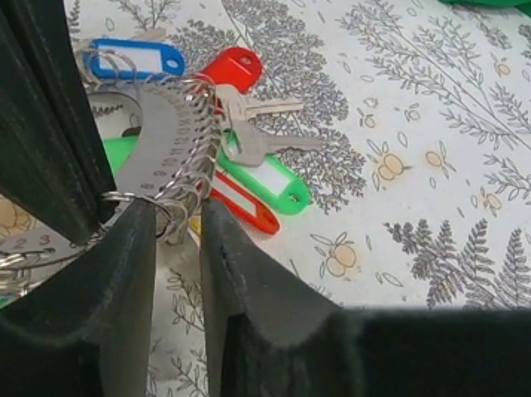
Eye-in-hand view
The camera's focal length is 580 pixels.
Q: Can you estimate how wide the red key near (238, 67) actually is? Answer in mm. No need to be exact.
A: 22 mm
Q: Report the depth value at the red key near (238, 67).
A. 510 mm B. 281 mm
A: B
